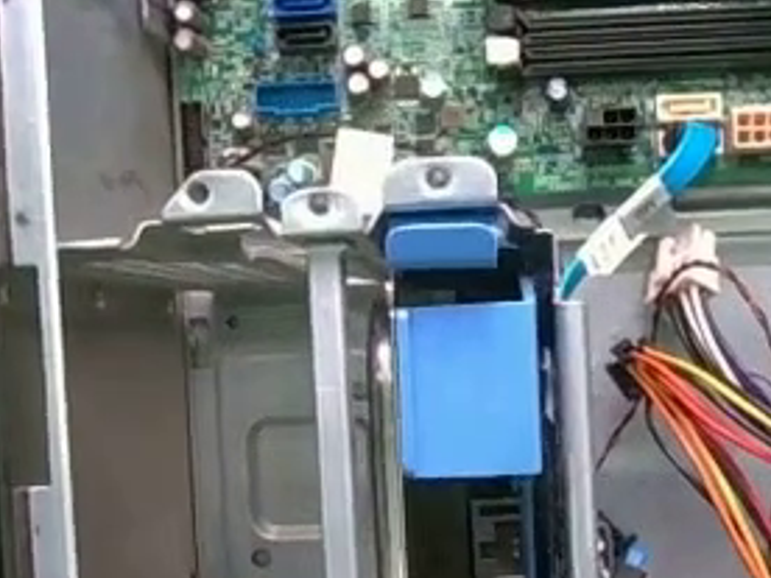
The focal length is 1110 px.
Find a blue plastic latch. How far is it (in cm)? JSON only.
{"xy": [467, 356], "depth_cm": 16.8}
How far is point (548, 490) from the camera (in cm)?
17.6
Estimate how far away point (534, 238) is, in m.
0.174
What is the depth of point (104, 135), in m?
0.259
